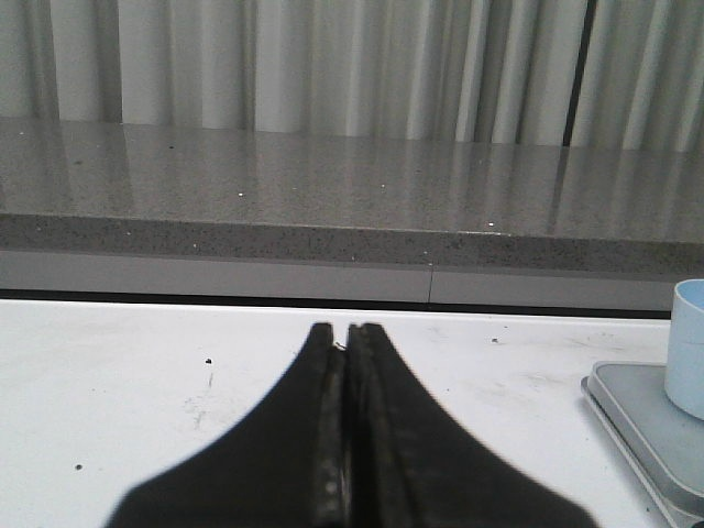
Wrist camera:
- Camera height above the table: 10.6 in
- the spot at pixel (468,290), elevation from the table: 1.0 in
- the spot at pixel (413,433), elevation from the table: 8.6 in
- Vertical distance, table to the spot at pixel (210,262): 1.9 in
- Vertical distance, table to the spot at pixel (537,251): 3.1 in
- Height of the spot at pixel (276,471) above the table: 8.8 in
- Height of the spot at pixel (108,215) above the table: 3.7 in
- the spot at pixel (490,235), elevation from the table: 3.7 in
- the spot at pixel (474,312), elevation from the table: 0.0 in
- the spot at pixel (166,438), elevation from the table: 0.0 in
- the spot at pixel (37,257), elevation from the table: 1.9 in
